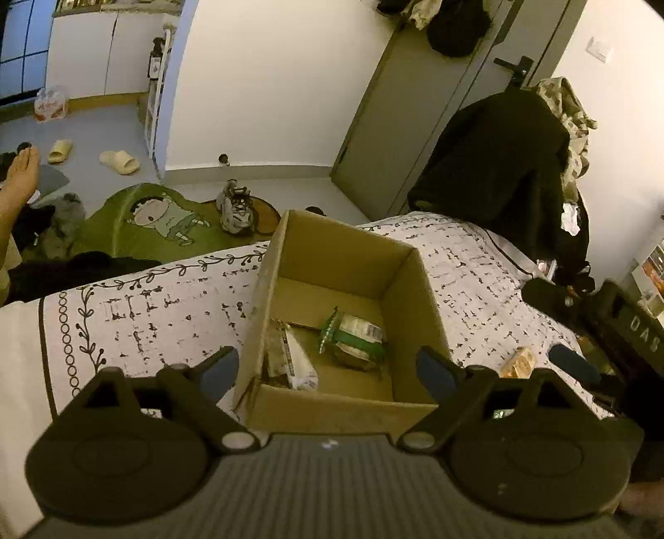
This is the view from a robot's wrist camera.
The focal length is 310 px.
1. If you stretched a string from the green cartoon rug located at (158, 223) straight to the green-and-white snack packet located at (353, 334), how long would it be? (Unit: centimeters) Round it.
92 centimetres.
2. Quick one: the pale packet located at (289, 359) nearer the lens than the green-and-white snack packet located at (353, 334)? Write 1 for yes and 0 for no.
1
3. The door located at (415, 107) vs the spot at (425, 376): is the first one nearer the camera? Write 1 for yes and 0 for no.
0
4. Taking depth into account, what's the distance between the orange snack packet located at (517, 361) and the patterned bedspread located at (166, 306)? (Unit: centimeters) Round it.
44 centimetres.
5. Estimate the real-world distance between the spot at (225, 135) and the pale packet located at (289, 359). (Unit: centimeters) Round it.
118 centimetres.
